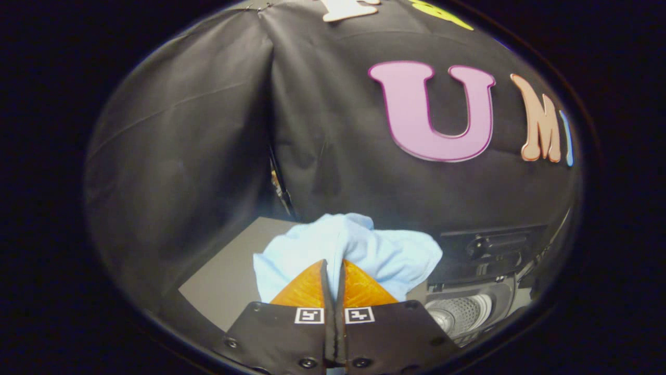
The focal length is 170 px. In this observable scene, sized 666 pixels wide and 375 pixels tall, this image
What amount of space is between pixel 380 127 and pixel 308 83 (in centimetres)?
22.8

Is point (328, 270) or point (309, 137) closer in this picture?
point (328, 270)

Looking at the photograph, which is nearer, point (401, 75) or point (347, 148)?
point (401, 75)

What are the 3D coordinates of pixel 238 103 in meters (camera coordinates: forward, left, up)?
(0.276, 0.216, 0.230)

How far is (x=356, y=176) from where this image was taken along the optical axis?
487 mm

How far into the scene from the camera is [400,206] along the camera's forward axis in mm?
493

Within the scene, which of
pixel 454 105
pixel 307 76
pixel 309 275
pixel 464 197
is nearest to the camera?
pixel 309 275

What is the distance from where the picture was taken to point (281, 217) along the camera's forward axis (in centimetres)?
50.0

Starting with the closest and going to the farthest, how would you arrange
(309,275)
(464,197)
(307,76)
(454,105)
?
(309,275) < (454,105) < (307,76) < (464,197)

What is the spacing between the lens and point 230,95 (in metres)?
0.252

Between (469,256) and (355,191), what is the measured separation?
384 mm

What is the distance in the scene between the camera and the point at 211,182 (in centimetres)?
28.9

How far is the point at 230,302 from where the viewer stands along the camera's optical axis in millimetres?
167

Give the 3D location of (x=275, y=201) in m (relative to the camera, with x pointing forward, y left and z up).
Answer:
(0.477, 0.179, -0.024)

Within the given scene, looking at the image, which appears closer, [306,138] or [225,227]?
[225,227]

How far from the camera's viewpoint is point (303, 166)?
0.451 metres

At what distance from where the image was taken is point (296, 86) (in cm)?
33.8

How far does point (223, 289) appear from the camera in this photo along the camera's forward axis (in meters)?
0.189

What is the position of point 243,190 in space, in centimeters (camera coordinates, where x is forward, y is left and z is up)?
(37.8, 23.0, 1.2)

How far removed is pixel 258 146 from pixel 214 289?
376 millimetres

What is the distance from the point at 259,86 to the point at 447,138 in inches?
18.84

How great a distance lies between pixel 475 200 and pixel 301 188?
523mm

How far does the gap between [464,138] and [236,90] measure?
54.8cm
